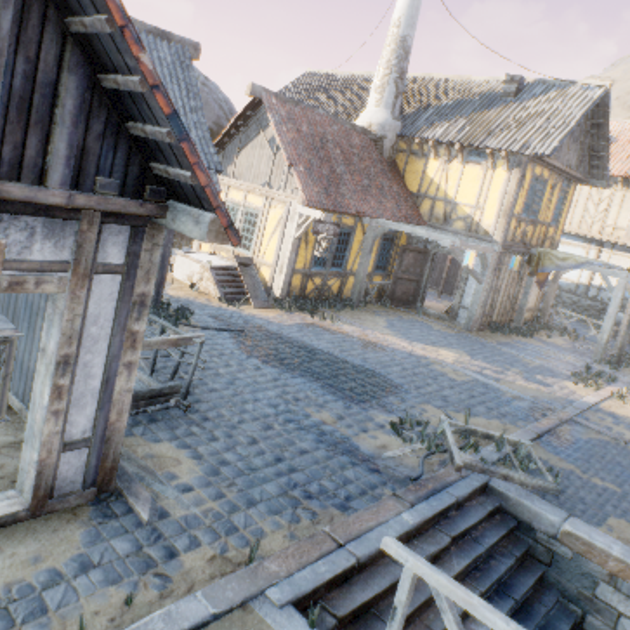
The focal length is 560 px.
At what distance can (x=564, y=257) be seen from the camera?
19465 millimetres

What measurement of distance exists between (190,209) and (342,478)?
4.36 metres

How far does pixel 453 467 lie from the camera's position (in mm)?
8478

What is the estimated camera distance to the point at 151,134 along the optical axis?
13.4ft

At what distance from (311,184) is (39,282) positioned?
11.4m

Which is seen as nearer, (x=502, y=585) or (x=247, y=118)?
(x=502, y=585)

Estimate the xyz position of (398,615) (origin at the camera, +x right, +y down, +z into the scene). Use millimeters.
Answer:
(582, 2143, 4368)

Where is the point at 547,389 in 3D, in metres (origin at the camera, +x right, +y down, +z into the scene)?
(5.57, 1.69, 14.18)

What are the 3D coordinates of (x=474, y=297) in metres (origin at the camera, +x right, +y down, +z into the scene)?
(5.10, -0.68, 18.43)

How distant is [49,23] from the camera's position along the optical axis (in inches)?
142

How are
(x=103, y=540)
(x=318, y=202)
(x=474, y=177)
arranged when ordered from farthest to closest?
(x=474, y=177) > (x=318, y=202) > (x=103, y=540)

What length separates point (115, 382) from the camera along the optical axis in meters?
5.44

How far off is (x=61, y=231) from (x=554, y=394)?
489 inches

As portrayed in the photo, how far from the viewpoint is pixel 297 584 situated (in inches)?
213

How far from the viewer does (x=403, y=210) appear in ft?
61.7

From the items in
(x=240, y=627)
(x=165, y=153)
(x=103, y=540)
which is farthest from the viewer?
(x=103, y=540)

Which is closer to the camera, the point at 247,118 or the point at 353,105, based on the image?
the point at 247,118

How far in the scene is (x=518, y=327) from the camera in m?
20.1

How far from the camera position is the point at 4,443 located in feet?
20.4

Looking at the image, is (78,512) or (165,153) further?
(78,512)

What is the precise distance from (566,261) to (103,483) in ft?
58.0

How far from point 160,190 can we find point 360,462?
495 centimetres

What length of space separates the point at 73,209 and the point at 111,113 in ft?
2.85
